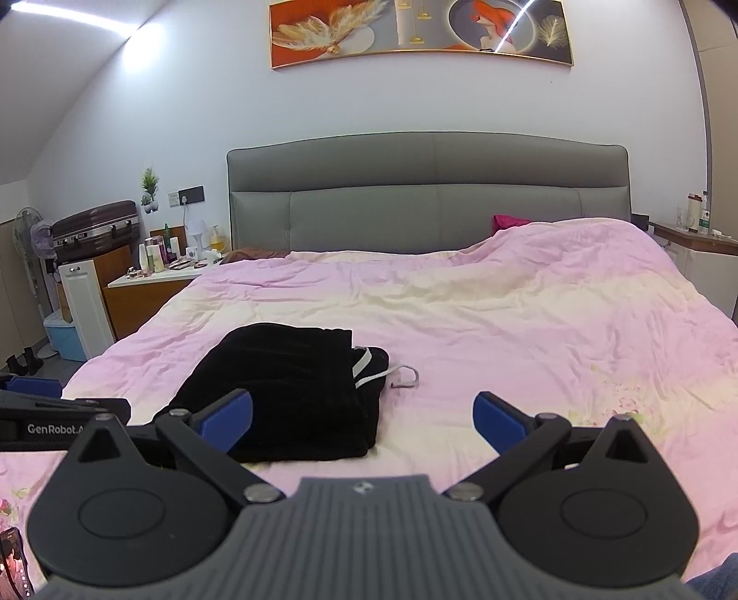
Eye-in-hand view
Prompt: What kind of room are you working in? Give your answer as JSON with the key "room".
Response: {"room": "bedroom"}

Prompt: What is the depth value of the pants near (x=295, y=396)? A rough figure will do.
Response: Around 0.5 m.

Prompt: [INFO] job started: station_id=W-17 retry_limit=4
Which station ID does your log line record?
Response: Station W-17

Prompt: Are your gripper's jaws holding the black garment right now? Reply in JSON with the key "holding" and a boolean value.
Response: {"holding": false}

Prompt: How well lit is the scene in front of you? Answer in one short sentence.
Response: The scene is brightly lit, with a strong glow on the wall at the upper left.

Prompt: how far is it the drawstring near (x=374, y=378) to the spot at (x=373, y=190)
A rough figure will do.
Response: 1.0 m

